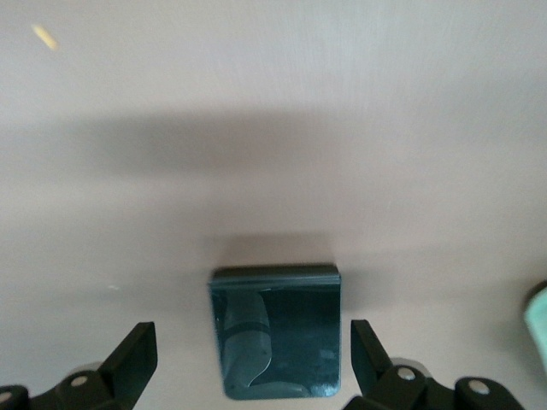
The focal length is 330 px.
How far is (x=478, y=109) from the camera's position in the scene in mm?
162

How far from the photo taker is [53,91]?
0.161 m

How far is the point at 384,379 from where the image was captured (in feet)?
0.333

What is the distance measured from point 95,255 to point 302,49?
159mm

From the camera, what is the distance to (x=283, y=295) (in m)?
0.181

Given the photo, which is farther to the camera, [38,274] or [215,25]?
[38,274]

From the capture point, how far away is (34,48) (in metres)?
0.155

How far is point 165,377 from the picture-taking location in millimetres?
217

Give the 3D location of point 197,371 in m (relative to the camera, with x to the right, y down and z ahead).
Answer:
(-0.051, 0.108, 0.216)

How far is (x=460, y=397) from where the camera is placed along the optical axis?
94 mm

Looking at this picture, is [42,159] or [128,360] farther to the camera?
[42,159]

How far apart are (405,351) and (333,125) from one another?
0.150m

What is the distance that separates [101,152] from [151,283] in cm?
7.9

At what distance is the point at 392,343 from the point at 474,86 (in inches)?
6.08

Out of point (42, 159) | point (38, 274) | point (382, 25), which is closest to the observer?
point (382, 25)

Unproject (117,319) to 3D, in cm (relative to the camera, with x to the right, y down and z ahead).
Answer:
(-9.8, 7.0, 20.3)

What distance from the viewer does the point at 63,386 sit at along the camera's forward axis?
10.1cm

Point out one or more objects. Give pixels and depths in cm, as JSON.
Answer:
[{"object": "phone", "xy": [276, 330], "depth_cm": 18.8}]
